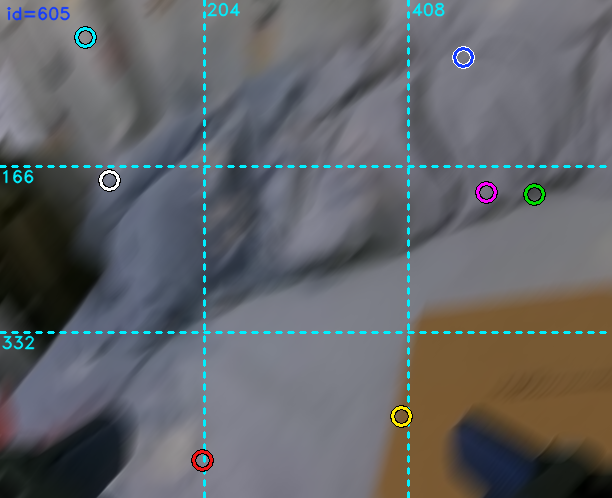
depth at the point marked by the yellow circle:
16 inches.
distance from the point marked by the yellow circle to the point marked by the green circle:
19 inches.
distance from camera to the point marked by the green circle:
29 inches.
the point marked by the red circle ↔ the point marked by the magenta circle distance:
22 inches.
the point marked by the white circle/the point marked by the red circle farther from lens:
The point marked by the white circle.
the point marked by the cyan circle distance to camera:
48 inches.
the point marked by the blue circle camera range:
32 inches.
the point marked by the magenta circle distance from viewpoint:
29 inches.
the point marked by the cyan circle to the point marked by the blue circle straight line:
39 inches.
